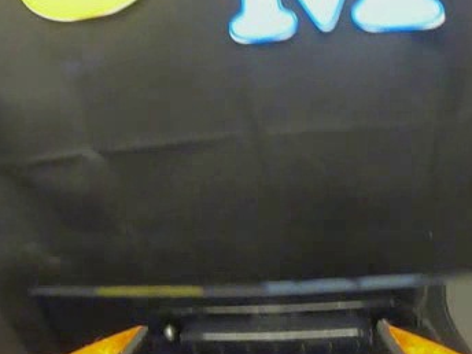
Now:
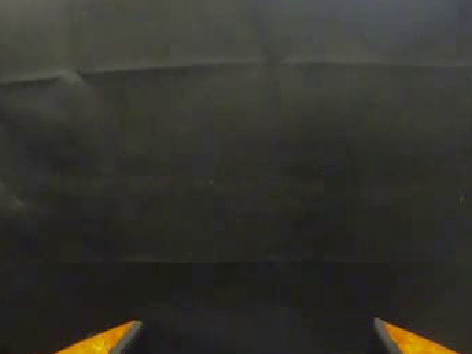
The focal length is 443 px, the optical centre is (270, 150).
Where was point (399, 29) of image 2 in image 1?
[360, 97]
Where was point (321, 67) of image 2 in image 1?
[298, 135]
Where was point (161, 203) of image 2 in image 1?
[177, 254]
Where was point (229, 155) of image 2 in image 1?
[230, 212]
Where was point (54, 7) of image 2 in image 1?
[72, 95]
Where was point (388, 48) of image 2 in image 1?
[353, 114]
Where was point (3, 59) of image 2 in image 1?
[32, 139]
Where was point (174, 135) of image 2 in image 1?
[183, 197]
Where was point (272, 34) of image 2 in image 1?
[255, 111]
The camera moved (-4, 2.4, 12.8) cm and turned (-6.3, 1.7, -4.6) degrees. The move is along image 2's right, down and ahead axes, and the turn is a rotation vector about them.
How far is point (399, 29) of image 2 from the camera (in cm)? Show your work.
Match in image 1: (360, 97)
Lens distortion: too large to triangulate
Depth by eye ≈ 55.9 cm
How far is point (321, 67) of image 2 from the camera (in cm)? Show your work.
Match in image 1: (298, 135)
Lens distortion: too large to triangulate
Depth by eye ≈ 59.0 cm
